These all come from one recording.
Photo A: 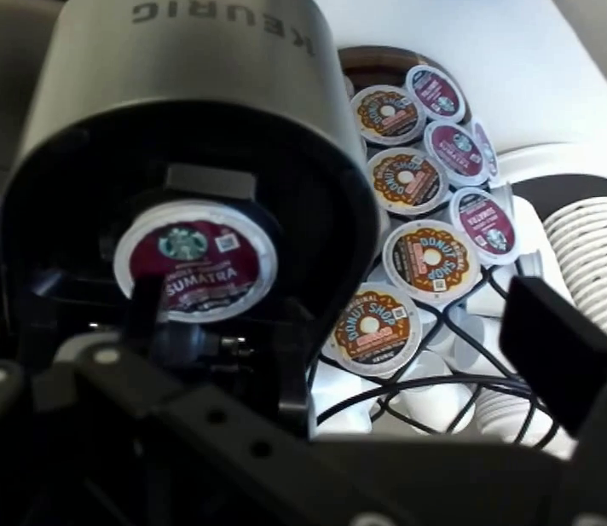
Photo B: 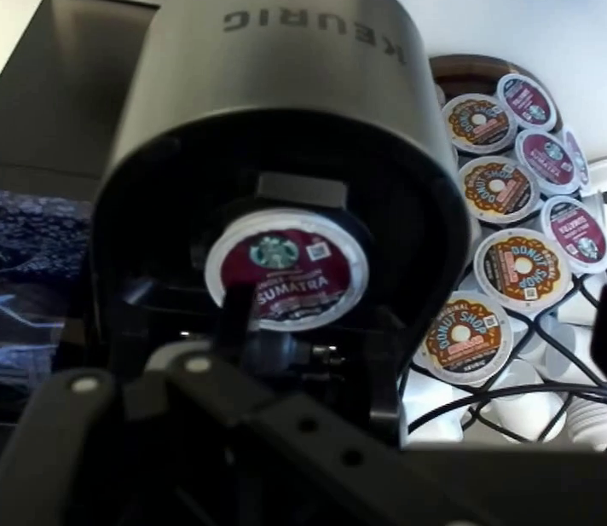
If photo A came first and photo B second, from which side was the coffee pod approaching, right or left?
Left
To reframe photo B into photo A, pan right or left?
Right
